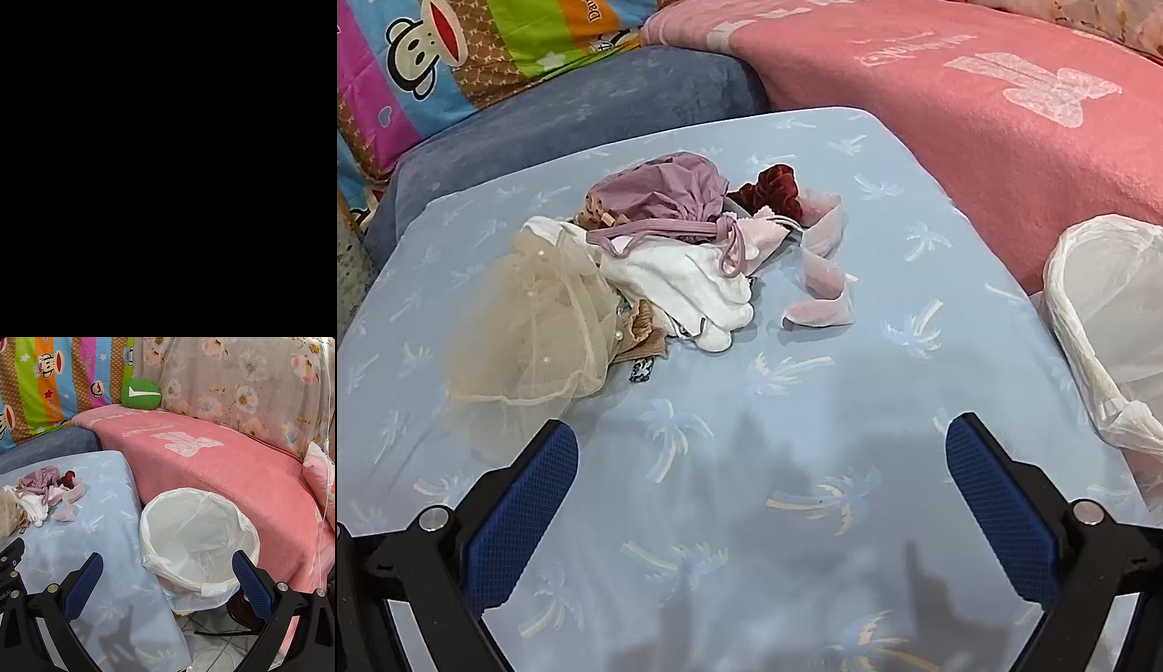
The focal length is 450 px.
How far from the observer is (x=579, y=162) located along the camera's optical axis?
0.514 m

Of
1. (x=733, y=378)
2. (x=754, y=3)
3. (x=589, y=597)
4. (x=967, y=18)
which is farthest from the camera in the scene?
(x=754, y=3)

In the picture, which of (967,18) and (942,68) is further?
(967,18)

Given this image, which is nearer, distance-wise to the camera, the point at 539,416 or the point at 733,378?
the point at 539,416

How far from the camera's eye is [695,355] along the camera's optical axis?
29.6cm

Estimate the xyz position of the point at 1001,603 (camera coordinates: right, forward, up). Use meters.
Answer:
(0.121, 0.168, -0.136)

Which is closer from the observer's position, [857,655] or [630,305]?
[857,655]

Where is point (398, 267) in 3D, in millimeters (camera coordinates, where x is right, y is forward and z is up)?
(-447, 440, 72)

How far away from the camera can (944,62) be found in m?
0.497

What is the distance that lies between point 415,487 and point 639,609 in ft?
0.635

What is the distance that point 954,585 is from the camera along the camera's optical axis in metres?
0.180

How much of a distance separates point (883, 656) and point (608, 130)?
2.526 ft

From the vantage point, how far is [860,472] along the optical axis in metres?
0.230

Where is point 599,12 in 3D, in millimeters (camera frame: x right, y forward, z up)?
(-367, 824, 750)

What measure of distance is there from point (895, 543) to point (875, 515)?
0.062 ft

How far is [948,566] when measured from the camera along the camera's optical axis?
188 mm

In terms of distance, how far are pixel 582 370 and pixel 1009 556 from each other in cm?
22.7

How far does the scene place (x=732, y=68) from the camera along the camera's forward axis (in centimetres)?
75.1

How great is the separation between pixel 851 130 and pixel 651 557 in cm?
47.2

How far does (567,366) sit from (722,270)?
117 mm

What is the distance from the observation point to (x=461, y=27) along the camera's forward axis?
635 mm

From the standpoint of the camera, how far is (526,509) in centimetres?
8.4

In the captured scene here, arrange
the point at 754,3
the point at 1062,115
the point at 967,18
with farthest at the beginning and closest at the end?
1. the point at 754,3
2. the point at 967,18
3. the point at 1062,115
